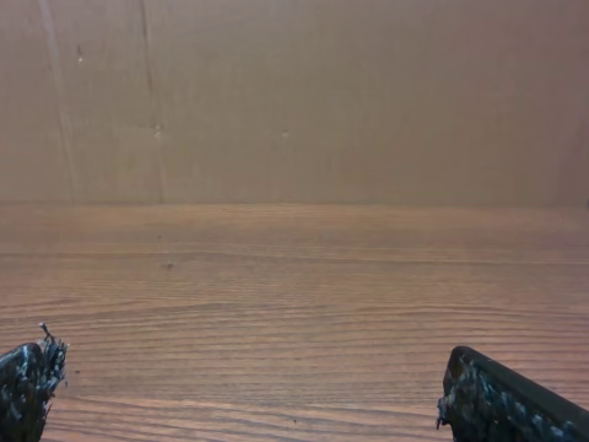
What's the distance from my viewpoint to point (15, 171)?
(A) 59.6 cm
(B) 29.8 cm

A

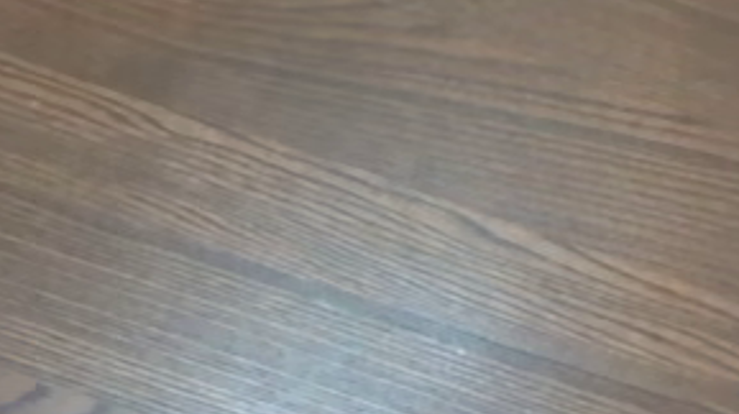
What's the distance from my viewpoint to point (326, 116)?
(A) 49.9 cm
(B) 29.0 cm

A

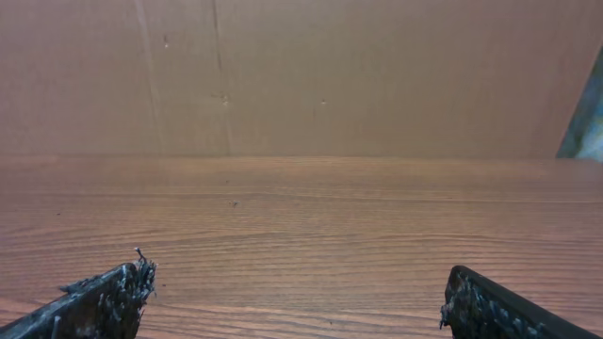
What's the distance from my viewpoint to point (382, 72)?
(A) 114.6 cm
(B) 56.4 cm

B

